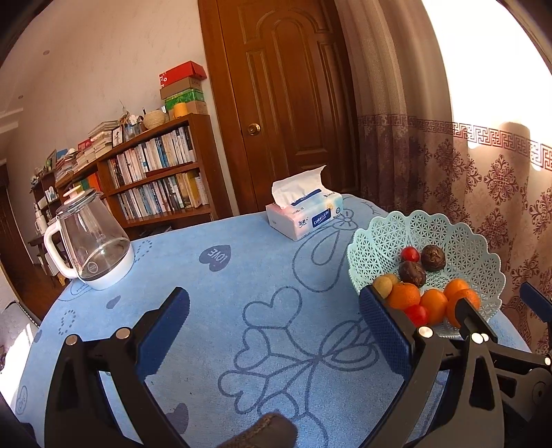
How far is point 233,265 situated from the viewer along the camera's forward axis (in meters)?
0.337

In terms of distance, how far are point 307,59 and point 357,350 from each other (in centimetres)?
130.3

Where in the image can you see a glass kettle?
(91, 241)

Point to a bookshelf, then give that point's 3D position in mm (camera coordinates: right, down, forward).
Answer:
(155,175), at (-689, -299, 1072)

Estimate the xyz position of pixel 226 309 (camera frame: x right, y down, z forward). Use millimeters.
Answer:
(-62, 106, 255)

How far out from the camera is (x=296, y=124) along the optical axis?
3.628 ft

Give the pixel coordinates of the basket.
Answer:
(459, 237)

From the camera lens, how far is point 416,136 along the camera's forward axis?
658mm

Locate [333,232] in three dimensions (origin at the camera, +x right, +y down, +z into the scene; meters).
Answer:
(0.105, 0.009, 0.367)

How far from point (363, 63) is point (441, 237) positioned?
839mm

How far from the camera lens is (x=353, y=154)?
44.96 inches

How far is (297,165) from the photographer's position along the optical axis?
1.207m

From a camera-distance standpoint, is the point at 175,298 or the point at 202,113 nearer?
the point at 175,298

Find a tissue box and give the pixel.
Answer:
[304,216]

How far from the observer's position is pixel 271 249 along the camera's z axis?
1.178 ft

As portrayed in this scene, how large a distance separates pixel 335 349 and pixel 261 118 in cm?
119.3

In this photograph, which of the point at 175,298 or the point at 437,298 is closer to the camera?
the point at 175,298

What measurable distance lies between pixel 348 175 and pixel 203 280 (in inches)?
44.04

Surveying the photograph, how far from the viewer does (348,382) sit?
0.148m

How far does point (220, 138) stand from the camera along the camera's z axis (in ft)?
3.833

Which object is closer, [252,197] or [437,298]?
[437,298]
